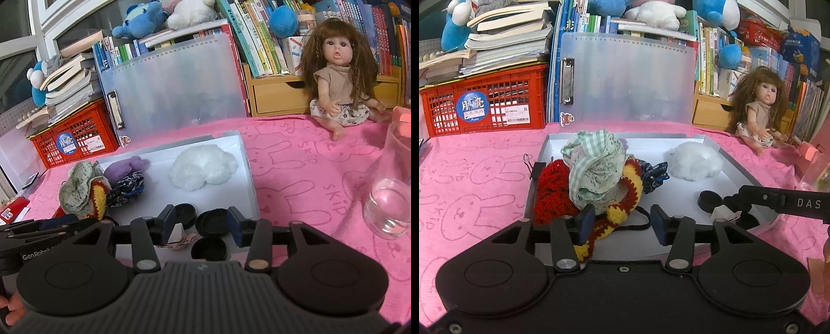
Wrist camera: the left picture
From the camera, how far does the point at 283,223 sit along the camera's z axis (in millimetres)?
185

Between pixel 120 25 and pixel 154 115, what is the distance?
48.2cm

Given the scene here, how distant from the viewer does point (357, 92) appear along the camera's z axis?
0.914 ft

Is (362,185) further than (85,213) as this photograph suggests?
No

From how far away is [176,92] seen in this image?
416 mm

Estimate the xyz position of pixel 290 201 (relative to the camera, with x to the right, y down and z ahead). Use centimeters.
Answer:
(10.3, 4.4, 20.7)

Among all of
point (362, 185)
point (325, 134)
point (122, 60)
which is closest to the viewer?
point (362, 185)

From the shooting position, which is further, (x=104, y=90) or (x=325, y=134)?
(x=104, y=90)

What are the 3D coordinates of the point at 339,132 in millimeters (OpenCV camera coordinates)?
(240, -57, 274)

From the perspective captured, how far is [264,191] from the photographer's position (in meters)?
0.234

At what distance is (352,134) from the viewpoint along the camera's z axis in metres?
0.278

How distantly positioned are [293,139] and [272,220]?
0.594 ft

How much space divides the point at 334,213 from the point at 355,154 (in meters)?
0.137

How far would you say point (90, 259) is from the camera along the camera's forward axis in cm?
5.3

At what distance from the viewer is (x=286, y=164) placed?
0.873 feet

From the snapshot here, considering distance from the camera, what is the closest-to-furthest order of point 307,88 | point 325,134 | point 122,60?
point 325,134, point 307,88, point 122,60

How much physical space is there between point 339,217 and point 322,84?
270 millimetres

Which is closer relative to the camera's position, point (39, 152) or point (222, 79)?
point (222, 79)

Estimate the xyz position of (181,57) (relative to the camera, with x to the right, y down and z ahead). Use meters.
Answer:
(-0.049, -0.237, 0.378)

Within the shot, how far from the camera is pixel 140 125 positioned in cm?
44.6

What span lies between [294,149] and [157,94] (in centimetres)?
32.1

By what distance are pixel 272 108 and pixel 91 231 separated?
43.4 cm

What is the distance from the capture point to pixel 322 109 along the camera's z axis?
1.003ft
